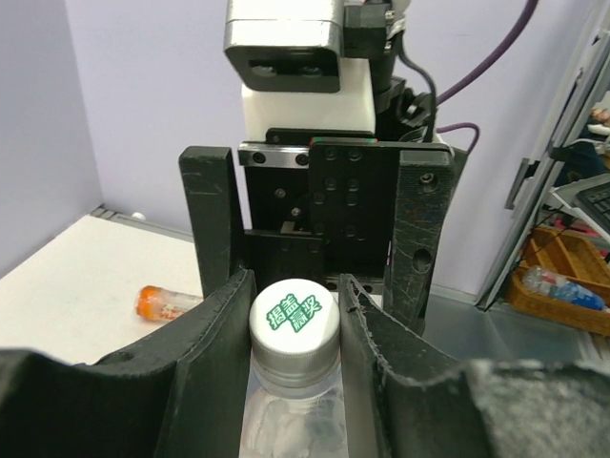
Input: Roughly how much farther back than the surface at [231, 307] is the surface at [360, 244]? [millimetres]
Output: about 97 mm
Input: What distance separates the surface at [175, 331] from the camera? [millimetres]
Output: about 89 mm
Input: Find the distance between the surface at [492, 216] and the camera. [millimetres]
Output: about 915 mm
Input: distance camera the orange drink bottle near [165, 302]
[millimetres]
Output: about 800 mm
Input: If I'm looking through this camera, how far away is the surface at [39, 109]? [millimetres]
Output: about 876 mm
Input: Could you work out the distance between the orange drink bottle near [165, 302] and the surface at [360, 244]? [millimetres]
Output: about 679 mm
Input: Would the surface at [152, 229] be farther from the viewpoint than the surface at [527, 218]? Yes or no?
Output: yes
